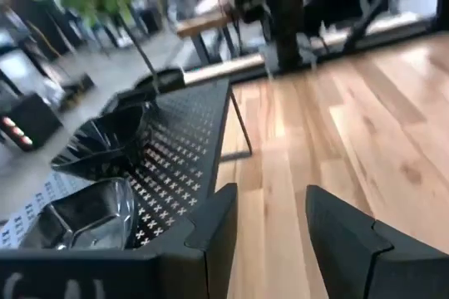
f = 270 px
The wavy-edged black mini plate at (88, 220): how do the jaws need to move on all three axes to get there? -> Go 14.7cm left, 7.4cm down and 9.2cm forward.
